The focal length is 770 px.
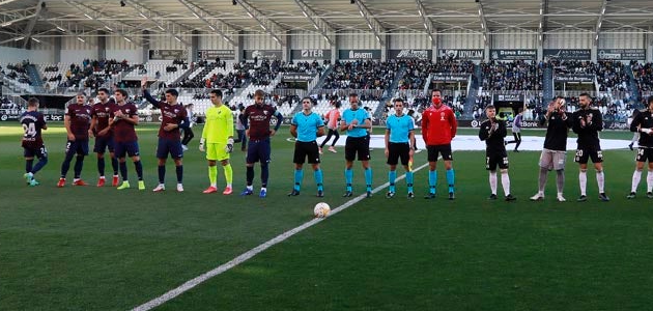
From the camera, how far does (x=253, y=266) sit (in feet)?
25.5

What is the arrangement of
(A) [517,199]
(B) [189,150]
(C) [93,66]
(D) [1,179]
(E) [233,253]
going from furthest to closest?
1. (C) [93,66]
2. (B) [189,150]
3. (D) [1,179]
4. (A) [517,199]
5. (E) [233,253]

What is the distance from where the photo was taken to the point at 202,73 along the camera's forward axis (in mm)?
70808

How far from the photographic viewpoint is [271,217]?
11.4 meters

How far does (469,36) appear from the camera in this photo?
68.2 meters

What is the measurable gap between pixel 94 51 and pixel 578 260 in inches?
2931

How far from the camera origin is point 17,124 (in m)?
51.8

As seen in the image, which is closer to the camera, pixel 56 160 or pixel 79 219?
pixel 79 219

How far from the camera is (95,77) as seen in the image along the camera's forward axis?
72282 mm

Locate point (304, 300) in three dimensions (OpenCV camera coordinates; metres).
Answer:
(-0.18, 1.21, 6.39)

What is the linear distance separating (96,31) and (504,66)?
39246mm

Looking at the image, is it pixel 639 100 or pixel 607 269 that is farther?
pixel 639 100

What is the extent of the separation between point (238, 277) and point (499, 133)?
7335 millimetres

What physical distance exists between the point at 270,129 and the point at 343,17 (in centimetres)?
5139

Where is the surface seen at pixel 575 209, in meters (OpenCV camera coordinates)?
(4.03, 0.88, 12.27)

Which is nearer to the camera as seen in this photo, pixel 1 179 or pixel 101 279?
pixel 101 279

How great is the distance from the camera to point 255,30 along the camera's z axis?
72.5 meters

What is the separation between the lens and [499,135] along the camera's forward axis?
43.7ft

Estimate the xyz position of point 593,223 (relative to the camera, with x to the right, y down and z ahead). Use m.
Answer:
(3.80, 0.97, 10.79)

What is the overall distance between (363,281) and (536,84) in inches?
2263

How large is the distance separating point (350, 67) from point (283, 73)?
242 inches

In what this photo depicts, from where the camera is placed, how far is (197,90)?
6678 cm

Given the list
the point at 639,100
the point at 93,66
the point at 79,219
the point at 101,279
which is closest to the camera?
the point at 101,279
